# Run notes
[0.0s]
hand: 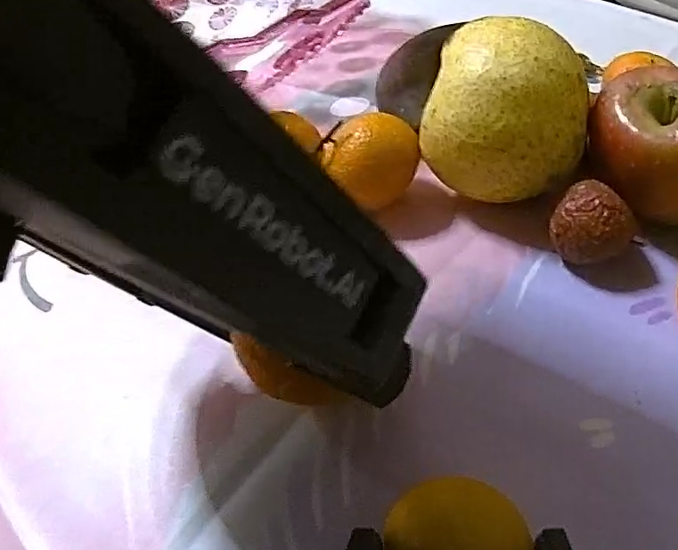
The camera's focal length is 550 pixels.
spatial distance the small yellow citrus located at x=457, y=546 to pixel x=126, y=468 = 118 mm
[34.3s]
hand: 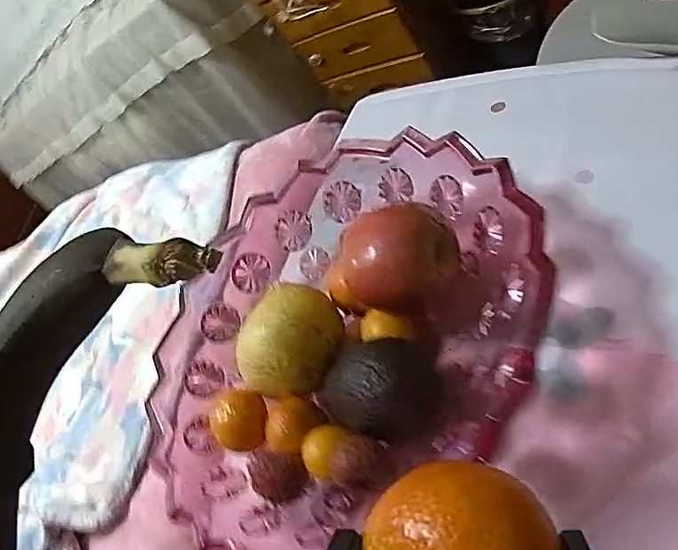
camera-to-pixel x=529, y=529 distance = 88 mm
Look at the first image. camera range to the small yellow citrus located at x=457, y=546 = 99 mm
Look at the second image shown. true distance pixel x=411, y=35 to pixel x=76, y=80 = 1071 mm
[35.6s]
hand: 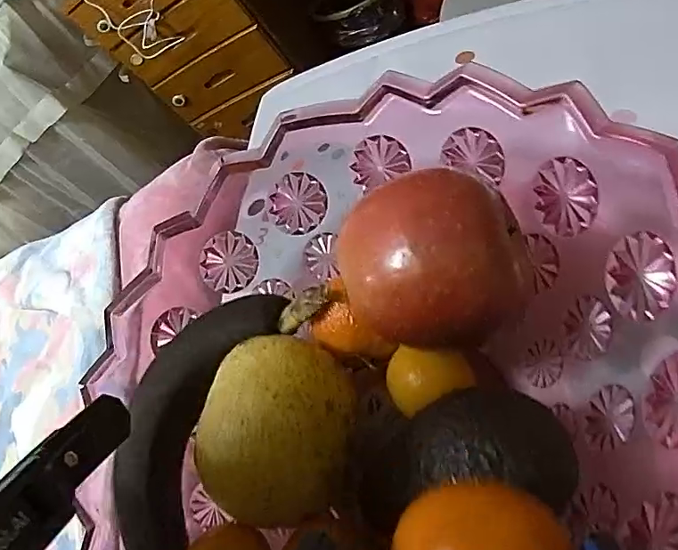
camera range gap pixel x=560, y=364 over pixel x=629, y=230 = 25 mm
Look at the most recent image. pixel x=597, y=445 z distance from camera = 158 mm
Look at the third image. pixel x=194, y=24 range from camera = 1125 mm
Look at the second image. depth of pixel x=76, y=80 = 1575 mm
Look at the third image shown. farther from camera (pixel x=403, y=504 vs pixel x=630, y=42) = pixel x=630, y=42
